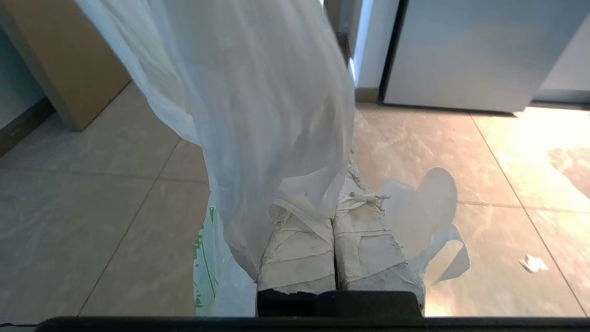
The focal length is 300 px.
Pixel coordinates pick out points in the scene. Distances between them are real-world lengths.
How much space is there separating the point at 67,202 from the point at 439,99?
4.708 ft

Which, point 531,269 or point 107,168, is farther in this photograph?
point 107,168

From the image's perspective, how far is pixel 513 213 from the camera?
3.037 feet

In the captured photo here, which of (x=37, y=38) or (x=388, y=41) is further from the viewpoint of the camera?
(x=388, y=41)

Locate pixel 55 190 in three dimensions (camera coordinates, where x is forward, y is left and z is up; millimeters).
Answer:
(955, 773, -74)

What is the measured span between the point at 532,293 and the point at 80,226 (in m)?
1.232

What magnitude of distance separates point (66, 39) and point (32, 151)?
0.422 metres

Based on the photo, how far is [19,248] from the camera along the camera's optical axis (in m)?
0.805

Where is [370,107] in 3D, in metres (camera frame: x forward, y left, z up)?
(1.337, -0.338, 0.269)

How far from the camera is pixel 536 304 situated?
725 mm

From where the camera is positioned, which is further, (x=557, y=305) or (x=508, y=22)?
(x=508, y=22)

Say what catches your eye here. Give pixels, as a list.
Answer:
- trash bag (258, 115)
- loop handle (438, 217)

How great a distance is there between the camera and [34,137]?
1.145 meters

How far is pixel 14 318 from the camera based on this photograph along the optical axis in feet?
2.231

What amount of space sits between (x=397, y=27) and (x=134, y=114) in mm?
1123

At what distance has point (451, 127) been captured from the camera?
1.244m

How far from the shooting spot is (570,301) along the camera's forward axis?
73.7 centimetres

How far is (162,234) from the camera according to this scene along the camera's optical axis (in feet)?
2.770
